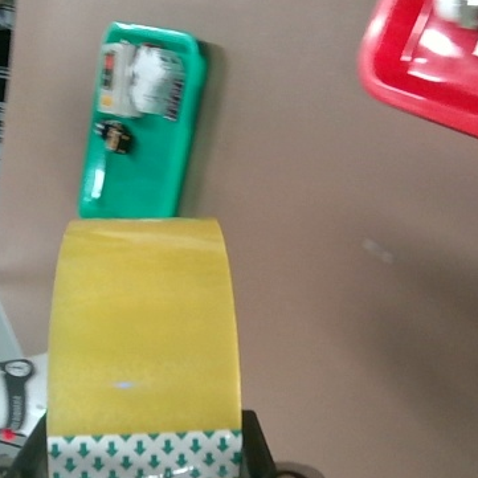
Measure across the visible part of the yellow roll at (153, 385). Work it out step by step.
Real span ≈ 4.9 cm
Edges: (49, 385), (239, 385)
Span in the image = 239 - 49 = 190 px
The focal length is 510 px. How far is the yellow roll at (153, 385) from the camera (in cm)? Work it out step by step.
Depth = focal length × real span / span in the image = 510 × 4.9 / 190 = 13.2 cm
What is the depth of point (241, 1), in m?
0.577
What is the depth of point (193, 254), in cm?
15.0
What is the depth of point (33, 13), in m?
1.132
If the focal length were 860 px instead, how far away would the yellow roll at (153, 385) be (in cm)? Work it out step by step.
Depth = focal length × real span / span in the image = 860 × 4.9 / 190 = 22.2 cm
